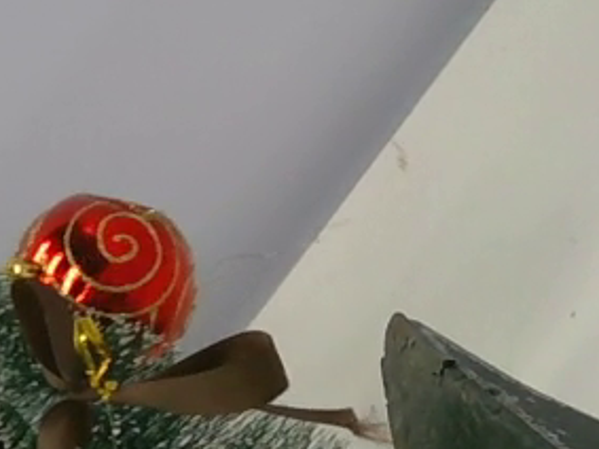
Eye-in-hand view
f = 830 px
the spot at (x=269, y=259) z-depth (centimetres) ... 87.3
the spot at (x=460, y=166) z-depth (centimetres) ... 73.1
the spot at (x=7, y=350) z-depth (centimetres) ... 24.9
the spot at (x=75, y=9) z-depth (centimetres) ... 70.1
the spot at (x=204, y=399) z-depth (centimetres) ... 23.3
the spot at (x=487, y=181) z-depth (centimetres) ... 69.9
